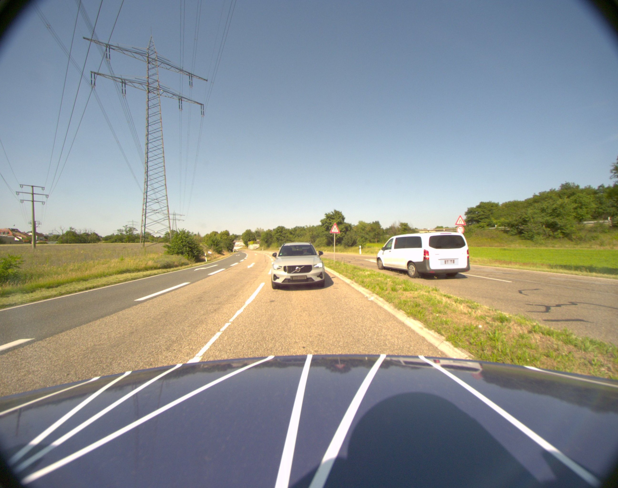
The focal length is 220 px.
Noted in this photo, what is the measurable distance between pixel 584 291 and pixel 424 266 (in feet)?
14.1

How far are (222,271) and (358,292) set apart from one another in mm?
10847

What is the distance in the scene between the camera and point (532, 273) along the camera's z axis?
985 centimetres

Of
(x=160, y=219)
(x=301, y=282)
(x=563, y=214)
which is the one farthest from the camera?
(x=160, y=219)

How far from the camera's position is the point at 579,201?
127 feet

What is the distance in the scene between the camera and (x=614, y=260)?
56.3ft

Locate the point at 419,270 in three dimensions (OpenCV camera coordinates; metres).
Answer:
(4.20, 0.92, 8.35)

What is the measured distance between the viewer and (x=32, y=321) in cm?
534

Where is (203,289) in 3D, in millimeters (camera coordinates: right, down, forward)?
(-4375, 1744, 8859)

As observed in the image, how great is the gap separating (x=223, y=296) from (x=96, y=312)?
324 centimetres

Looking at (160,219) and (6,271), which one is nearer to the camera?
(6,271)

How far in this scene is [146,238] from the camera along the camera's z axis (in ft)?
185

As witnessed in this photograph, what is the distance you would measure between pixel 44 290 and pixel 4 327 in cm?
576

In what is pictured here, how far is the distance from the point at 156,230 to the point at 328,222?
4188cm

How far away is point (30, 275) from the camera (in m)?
11.3

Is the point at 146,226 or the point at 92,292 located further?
the point at 146,226

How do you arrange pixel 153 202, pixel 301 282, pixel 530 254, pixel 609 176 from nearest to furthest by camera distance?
pixel 301 282 < pixel 609 176 < pixel 530 254 < pixel 153 202

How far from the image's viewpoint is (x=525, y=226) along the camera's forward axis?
41.7 meters

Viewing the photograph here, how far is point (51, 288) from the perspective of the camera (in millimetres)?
9350

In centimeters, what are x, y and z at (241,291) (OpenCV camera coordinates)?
(-251, 167, 799)

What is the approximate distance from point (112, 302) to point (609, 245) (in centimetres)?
5664

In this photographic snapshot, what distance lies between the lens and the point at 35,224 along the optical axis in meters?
55.9
